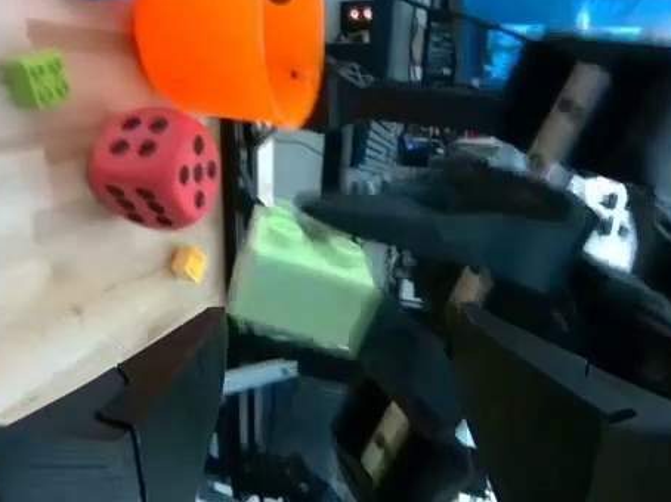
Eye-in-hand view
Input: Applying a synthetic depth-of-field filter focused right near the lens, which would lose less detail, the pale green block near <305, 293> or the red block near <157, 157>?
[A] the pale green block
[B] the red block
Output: A
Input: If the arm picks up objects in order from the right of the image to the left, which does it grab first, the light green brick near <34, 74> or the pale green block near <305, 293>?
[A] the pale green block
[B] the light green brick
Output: A
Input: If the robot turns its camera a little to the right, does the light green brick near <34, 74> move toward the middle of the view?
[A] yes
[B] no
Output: B
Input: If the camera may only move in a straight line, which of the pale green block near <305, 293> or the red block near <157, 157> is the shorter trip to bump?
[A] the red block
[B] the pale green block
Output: B
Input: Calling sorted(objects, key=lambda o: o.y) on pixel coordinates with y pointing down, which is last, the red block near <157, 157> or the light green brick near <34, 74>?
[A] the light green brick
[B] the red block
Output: B
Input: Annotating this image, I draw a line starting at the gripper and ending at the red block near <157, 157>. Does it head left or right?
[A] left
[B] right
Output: A
